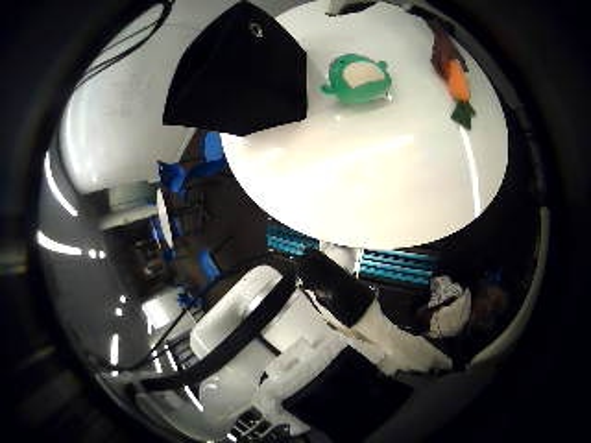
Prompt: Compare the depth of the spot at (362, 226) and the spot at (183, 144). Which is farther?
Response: It would be the spot at (183, 144).

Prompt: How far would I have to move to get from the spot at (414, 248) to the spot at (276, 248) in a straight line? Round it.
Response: I'd say 49 centimeters.

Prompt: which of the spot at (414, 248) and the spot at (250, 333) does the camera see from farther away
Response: Looks like the spot at (414, 248).

